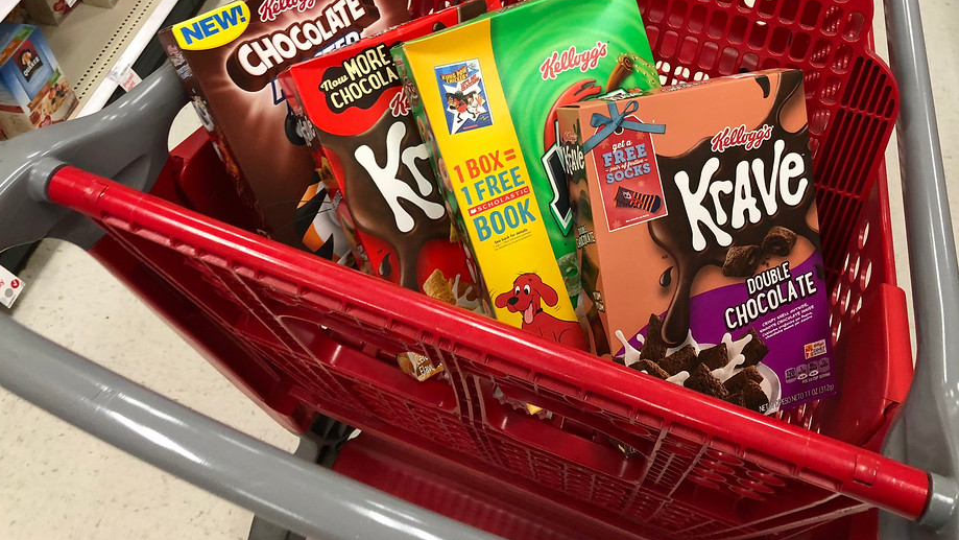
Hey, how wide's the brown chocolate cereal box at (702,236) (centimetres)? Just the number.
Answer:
21
